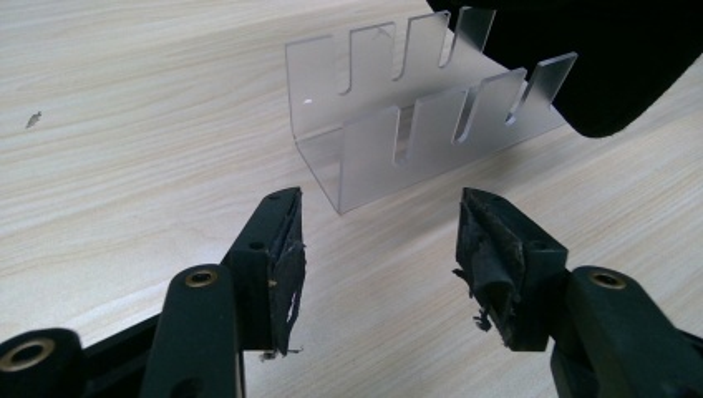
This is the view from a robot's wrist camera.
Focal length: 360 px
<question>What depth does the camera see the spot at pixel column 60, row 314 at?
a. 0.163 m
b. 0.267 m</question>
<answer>a. 0.163 m</answer>
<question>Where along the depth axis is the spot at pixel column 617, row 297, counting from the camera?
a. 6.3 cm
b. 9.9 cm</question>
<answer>a. 6.3 cm</answer>
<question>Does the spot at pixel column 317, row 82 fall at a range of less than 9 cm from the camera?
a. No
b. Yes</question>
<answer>a. No</answer>
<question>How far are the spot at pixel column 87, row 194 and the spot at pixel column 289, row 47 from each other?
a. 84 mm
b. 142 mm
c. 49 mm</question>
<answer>b. 142 mm</answer>
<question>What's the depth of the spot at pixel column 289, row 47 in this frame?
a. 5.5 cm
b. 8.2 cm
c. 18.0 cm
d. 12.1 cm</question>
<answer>c. 18.0 cm</answer>
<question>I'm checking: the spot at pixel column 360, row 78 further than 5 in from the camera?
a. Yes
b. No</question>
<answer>a. Yes</answer>
